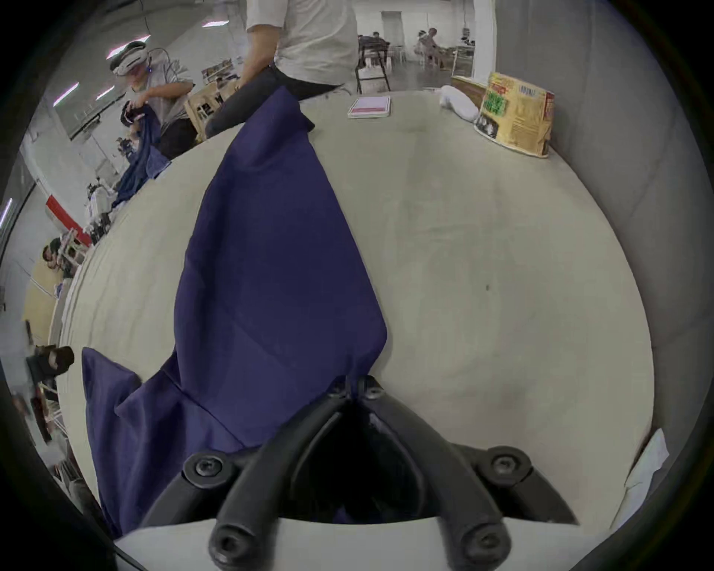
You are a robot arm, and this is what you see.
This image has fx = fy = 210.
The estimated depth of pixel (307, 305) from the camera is 13.6 centimeters.
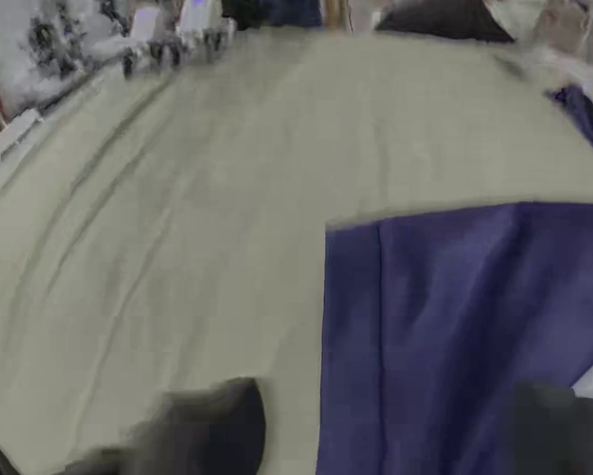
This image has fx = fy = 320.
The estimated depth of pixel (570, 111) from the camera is 44.0 centimeters.
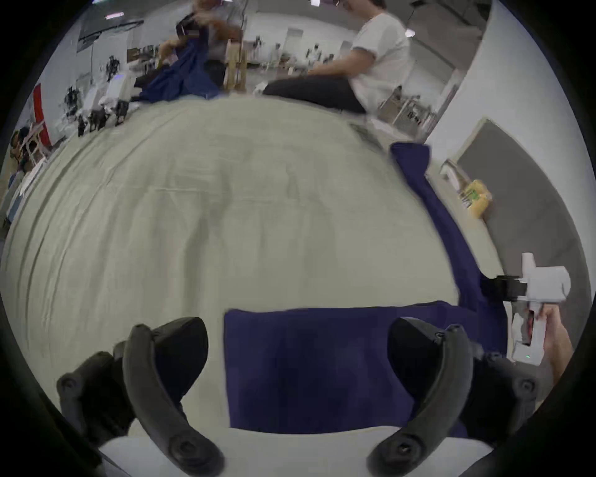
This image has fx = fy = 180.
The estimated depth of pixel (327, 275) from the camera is 18.0 centimeters.
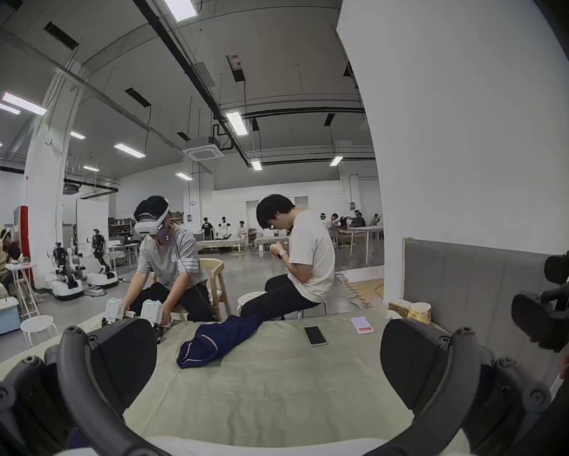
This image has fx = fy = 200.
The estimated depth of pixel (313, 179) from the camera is 888.9 centimeters.
